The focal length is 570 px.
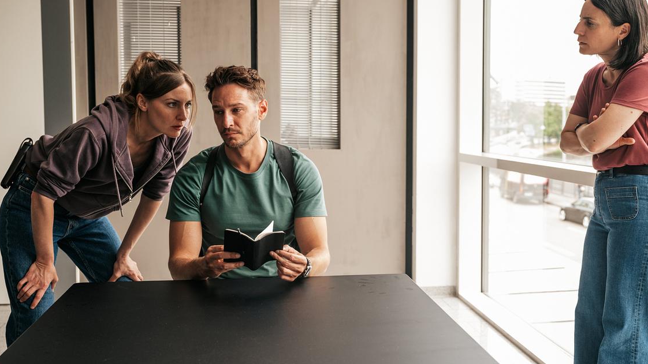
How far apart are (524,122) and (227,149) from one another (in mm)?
2025

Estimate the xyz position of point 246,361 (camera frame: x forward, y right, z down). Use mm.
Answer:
(1088, -148, 343)

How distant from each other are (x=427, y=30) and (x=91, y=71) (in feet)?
7.45

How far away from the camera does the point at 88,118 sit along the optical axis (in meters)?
1.89

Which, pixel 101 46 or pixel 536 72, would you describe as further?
pixel 101 46

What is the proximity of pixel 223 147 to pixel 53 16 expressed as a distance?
237 centimetres

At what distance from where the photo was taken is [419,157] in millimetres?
3921

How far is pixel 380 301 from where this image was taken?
1.47m

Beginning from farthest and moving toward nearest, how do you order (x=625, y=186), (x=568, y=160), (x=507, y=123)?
(x=507, y=123) → (x=568, y=160) → (x=625, y=186)

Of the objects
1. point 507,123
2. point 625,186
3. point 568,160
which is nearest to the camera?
point 625,186

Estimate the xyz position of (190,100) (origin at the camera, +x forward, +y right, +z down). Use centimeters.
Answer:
(203, -48, -29)

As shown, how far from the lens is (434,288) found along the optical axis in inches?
159

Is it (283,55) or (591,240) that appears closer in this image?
(591,240)

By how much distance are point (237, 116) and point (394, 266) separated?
2391 millimetres

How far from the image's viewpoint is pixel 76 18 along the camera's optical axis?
371 centimetres

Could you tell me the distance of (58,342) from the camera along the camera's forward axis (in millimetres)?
1183

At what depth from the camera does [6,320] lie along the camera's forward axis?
3.54m

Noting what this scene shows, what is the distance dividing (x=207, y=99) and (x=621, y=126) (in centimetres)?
264

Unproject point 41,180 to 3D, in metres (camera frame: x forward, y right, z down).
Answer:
(1.84, -0.91, 0.00)

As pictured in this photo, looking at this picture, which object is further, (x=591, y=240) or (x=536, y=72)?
(x=536, y=72)

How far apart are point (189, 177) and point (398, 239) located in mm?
2382

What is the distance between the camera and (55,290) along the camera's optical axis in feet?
12.6

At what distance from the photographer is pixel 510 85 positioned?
11.6 feet
